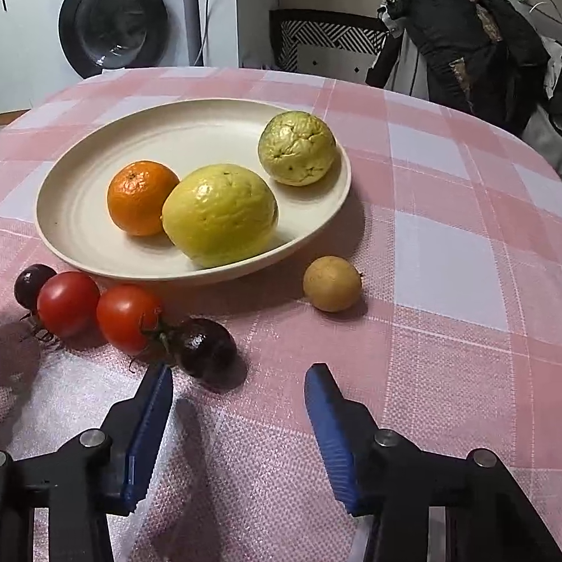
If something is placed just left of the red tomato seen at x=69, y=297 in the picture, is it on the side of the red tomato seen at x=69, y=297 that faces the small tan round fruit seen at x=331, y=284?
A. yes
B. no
B
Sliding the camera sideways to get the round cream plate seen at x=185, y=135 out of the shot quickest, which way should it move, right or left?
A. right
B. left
A
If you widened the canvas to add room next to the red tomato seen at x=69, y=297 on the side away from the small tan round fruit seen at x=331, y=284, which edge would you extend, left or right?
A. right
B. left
B
